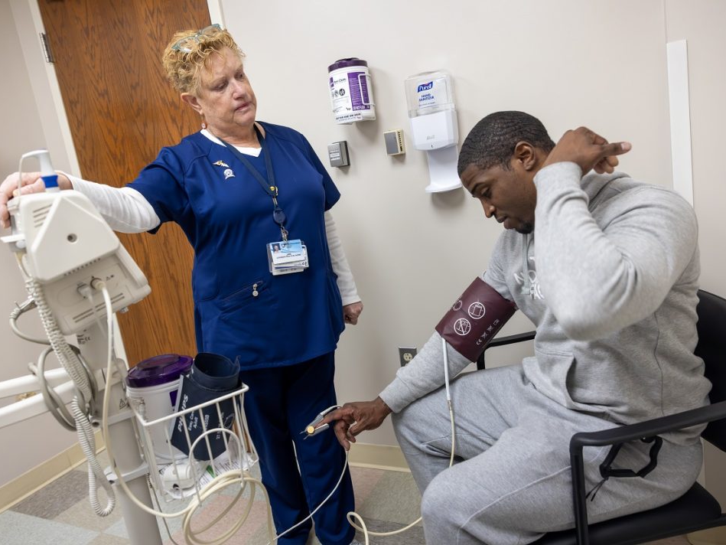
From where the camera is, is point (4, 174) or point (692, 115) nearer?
point (692, 115)

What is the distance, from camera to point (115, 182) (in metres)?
2.44

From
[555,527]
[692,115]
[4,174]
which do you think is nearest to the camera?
[555,527]

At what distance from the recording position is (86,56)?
236 cm

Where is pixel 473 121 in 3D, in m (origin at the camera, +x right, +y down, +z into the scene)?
(0.36, -0.49, 1.72)

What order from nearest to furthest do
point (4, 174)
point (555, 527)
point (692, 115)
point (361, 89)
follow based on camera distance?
point (555, 527) → point (692, 115) → point (361, 89) → point (4, 174)

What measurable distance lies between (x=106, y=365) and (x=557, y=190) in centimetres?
83

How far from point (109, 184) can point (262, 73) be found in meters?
0.99

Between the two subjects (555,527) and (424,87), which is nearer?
(555,527)

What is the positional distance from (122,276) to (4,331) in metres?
1.98

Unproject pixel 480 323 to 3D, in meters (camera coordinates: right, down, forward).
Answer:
(0.30, 0.13, 1.36)

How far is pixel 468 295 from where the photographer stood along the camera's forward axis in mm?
1394

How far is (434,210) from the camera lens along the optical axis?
1.86 meters

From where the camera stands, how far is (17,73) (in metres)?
2.43

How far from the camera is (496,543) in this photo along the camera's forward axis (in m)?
1.03

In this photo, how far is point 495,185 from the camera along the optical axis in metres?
1.15

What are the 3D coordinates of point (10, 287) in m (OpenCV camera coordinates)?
(-1.61, 0.07, 2.37)

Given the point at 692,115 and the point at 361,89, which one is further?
the point at 361,89

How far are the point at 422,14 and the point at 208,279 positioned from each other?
1.09 m

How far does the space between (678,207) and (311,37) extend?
1396 millimetres

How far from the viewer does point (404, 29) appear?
1753mm

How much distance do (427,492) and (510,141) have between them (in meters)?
0.75

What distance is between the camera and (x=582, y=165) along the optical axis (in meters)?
1.00
